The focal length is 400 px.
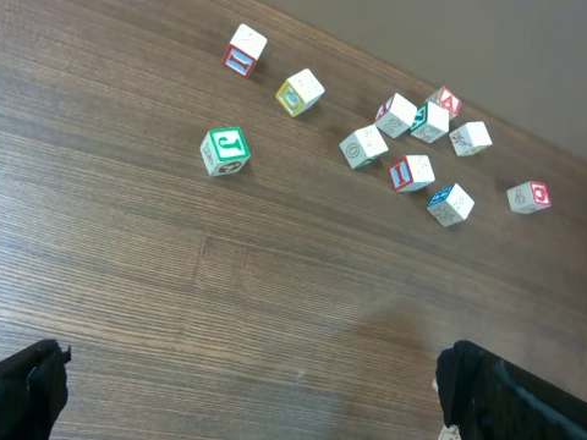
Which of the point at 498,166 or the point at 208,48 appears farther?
the point at 498,166

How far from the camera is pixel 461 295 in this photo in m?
0.432

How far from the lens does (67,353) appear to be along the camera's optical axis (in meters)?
0.255

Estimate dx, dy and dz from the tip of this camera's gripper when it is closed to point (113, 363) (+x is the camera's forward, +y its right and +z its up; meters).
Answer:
(0.171, -0.117, -0.067)

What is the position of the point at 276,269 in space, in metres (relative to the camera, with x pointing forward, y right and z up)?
(0.345, -0.015, -0.043)

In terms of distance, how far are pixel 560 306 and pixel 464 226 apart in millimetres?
161

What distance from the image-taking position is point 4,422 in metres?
0.071

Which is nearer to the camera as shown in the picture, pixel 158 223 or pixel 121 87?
pixel 158 223

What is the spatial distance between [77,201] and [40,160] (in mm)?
41

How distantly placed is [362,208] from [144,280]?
22.3cm

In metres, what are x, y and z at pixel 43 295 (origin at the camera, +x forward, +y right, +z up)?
(0.259, -0.173, -0.052)

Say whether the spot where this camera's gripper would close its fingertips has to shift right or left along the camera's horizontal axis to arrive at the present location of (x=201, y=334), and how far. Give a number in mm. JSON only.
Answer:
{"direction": "left", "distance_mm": 62}

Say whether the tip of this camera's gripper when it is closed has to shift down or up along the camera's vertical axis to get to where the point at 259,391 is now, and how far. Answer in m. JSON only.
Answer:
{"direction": "down", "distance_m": 0.100}

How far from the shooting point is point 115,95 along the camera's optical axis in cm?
32.7

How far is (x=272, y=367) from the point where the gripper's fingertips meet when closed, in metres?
0.237

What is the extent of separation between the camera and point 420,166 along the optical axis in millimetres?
419

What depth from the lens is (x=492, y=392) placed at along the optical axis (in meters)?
0.083

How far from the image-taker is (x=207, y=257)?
32.0cm

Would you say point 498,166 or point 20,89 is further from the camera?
point 498,166

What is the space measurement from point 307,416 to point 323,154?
242 mm

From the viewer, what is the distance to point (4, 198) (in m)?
0.266

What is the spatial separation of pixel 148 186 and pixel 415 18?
339mm

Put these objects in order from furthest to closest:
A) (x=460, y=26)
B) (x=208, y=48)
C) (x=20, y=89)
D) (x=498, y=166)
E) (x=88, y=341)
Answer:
(x=498, y=166), (x=460, y=26), (x=208, y=48), (x=20, y=89), (x=88, y=341)

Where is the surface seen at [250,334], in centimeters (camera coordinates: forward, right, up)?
(31.6, -3.5, -9.2)

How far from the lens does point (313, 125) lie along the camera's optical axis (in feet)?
1.359

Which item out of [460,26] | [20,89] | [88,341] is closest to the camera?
[88,341]

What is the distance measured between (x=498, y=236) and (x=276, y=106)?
30.2cm
